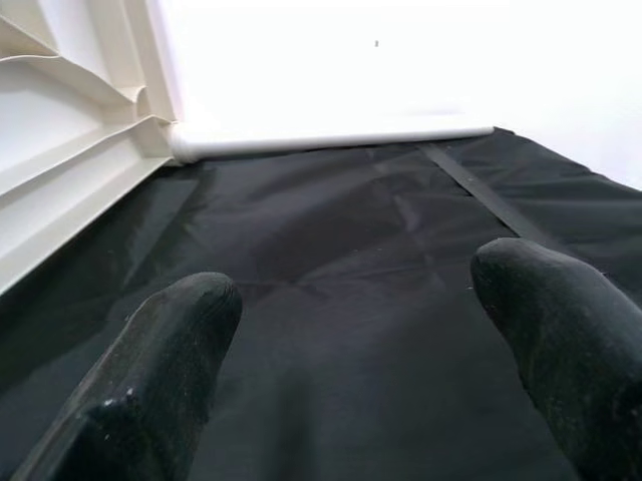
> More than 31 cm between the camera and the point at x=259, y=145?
yep
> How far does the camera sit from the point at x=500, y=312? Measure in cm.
9.1 cm
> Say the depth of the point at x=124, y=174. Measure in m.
0.400 m
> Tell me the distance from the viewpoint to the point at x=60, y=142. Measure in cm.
31.4 cm
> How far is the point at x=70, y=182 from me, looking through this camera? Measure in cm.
32.4 cm
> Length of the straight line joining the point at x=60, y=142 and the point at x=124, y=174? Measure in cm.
8.8 cm
